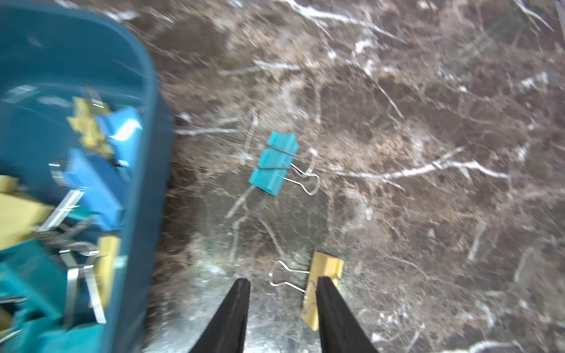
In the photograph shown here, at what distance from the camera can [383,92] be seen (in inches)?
8.55

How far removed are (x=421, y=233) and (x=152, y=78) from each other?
0.254m

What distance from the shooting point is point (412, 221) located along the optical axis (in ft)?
0.645

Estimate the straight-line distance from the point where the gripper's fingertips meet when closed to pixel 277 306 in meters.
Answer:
0.090

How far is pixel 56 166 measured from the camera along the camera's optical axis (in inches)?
6.22

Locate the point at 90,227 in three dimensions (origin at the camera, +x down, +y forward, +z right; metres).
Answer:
(0.037, 0.155, -0.149)

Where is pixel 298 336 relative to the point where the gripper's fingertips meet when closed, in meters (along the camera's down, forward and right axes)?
(0.075, 0.072, 0.015)

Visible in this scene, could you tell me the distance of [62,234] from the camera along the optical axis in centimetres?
14.7

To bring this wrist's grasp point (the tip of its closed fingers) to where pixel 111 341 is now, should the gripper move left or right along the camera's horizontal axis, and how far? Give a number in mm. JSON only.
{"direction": "left", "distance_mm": 82}

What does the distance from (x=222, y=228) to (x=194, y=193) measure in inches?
1.49

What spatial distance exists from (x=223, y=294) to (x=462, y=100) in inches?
12.53

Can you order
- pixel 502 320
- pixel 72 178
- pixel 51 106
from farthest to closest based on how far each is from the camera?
pixel 502 320 → pixel 51 106 → pixel 72 178

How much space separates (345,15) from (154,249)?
29.4 cm

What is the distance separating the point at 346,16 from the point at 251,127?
0.170 metres

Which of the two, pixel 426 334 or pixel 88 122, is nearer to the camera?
pixel 88 122

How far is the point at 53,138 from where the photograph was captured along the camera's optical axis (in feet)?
0.546

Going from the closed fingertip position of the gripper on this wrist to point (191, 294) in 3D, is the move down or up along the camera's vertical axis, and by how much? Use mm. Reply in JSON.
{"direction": "down", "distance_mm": 39}

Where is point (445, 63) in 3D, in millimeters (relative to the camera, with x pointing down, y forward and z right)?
(-127, 235, 196)

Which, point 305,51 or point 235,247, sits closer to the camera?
point 235,247

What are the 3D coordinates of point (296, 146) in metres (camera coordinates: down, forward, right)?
(-0.026, 0.183, 0.015)

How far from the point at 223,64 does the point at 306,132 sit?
10.5 centimetres

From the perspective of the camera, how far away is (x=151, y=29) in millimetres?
197

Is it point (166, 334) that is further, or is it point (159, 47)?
point (159, 47)

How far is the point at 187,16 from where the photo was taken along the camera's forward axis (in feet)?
0.668

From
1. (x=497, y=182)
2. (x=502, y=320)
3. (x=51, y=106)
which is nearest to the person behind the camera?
(x=51, y=106)

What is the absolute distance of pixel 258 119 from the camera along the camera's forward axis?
0.194 metres

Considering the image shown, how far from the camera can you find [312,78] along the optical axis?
0.685 ft
